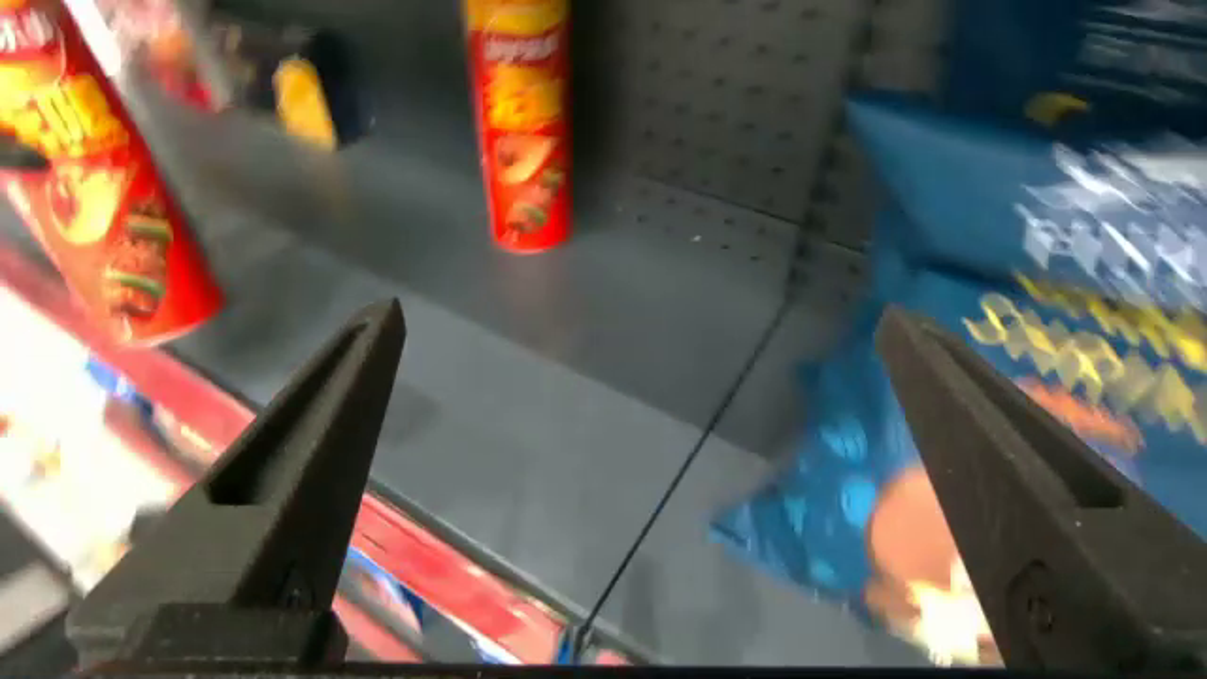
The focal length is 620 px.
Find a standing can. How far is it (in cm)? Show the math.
Location: (519, 123)
Edge pixels: (477, 127), (570, 126)
Size in the image = √((570 - 477)² + (127 - 126)²) = 93 px
Actual size ≈ 6.5 cm
Distance = focal length × actual size / size in the image = 620 × 6.5 / 93 = 43.3 cm
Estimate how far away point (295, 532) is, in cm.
7.7
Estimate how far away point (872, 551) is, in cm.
27.3
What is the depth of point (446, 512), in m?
0.339
